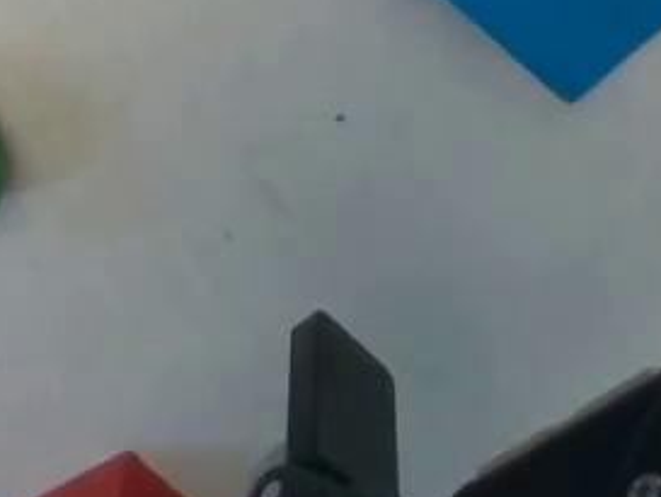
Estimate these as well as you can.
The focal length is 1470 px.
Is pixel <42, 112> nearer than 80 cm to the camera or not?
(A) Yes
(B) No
A

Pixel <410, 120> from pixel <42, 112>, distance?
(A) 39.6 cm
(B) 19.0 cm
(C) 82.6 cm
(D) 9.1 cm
D

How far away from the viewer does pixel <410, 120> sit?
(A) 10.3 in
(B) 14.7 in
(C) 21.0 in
B

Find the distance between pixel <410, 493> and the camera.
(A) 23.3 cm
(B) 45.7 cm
B

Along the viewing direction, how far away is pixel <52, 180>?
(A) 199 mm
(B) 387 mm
B

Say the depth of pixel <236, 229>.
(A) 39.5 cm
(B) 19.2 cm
A

